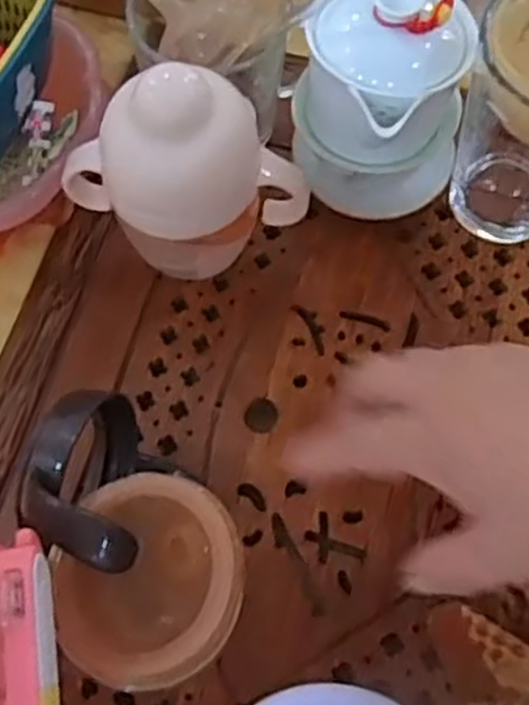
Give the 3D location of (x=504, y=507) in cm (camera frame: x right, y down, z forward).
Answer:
(8.4, 5.3, 30.0)

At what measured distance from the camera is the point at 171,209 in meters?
0.371

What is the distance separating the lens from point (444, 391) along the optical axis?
0.314 metres

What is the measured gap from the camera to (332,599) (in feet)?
1.381

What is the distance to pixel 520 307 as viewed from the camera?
47.0 cm

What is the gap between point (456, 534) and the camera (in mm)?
315

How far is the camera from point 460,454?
0.302 meters

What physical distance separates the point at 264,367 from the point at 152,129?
0.537ft

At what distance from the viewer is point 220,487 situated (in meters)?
0.438

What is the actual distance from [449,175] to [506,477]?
22.2 centimetres

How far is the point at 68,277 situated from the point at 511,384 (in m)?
0.267

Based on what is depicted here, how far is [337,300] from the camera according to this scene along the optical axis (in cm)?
47.3

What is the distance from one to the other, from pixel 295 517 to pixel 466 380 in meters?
0.152

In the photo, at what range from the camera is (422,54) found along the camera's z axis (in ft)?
1.301

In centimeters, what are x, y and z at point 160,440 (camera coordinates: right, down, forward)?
(-5.6, 4.6, 44.5)

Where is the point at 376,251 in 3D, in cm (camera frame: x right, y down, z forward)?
(6.6, -6.1, 48.3)
